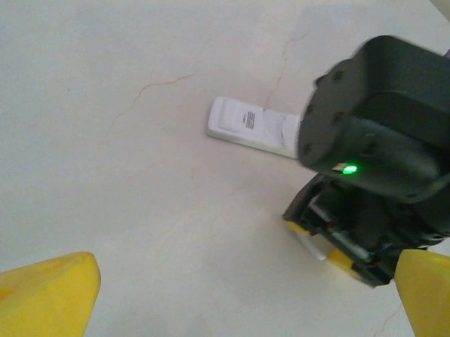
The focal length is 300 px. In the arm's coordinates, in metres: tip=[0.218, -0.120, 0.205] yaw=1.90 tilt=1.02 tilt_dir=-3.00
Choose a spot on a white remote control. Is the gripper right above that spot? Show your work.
White remote control: pixel (249, 126)
Going straight down, the gripper lands at: (184, 309)
Offset right in the image: about 0.055 m
Offset up in the image: about 0.189 m
Image right, in the arm's axes = (cos(yaw), sin(yaw)) = (cos(1.90), sin(1.90)) = (-0.323, 0.946)
Image up, in the arm's axes = (-sin(yaw), cos(yaw)) = (-0.946, -0.323)
Move = offset right * image right + offset up * image up = 0.055 * (-0.323, 0.946) + 0.189 * (-0.946, -0.323) = (-0.197, -0.009) m
New position = tip + move = (0.218, -0.120) + (-0.197, -0.009) = (0.021, -0.129) m
Distance to move = sqrt((-0.197)^2 + (-0.009)^2) = 0.197 m
Lined up (within 0.02 m)? 0.197 >= 0.02, so no
